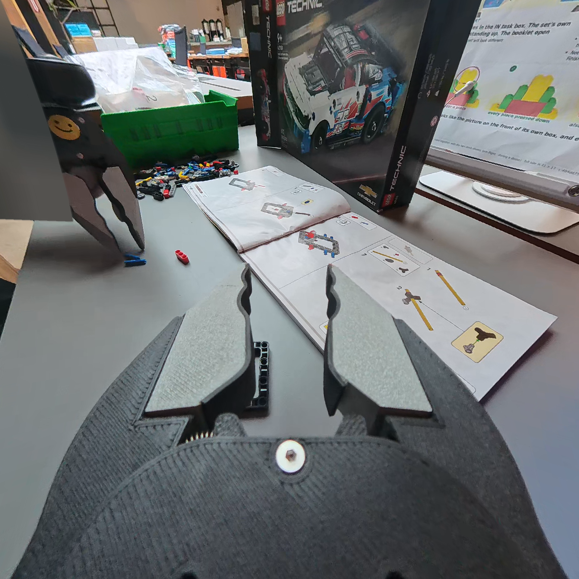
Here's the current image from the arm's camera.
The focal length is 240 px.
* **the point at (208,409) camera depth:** 6.3 cm.
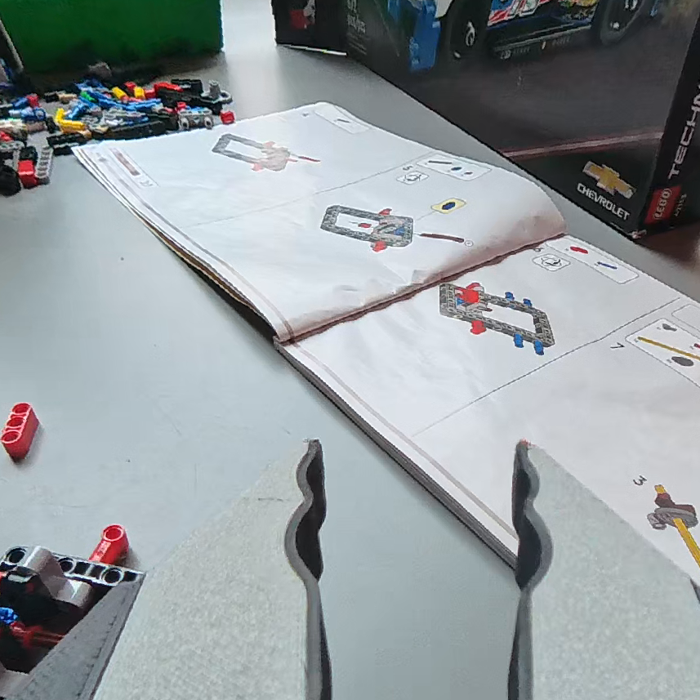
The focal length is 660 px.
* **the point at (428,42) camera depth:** 56.0 cm.
